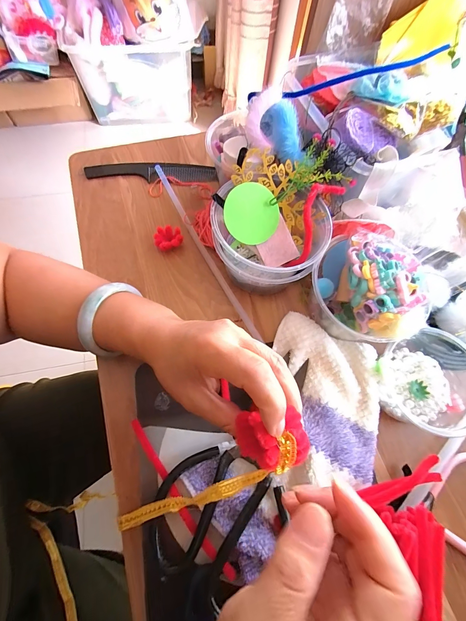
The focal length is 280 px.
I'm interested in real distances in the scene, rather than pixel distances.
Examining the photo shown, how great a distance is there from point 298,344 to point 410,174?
0.764 ft

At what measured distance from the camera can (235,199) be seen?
26.9 cm

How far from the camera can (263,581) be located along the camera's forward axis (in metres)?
0.122

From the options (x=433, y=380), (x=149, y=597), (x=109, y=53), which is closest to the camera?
(x=149, y=597)

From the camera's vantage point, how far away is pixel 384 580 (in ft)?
0.385

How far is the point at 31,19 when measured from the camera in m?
1.072

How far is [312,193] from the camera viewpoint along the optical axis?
269mm

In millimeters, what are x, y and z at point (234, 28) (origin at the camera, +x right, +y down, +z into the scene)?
(7, -1084, 1071)

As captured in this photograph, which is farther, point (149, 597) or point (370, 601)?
point (149, 597)

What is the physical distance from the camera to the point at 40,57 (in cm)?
115.0

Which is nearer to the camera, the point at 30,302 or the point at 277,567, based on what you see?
the point at 277,567

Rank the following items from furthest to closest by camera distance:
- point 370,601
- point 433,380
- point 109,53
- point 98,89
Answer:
point 98,89 > point 109,53 > point 433,380 > point 370,601

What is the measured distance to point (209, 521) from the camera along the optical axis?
0.742ft

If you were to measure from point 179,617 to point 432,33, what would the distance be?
64.7 cm

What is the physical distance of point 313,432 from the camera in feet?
0.790

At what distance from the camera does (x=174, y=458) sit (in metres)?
0.252

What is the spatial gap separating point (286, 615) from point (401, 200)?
38.1 cm

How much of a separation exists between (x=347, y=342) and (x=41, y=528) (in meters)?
0.475

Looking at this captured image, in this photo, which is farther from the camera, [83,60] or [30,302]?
[83,60]

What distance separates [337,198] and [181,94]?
4.960 ft

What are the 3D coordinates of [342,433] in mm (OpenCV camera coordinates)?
(96, 108, 244)

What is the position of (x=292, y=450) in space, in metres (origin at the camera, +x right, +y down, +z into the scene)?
(0.035, 0.084, 0.167)

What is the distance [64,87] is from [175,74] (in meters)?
0.501
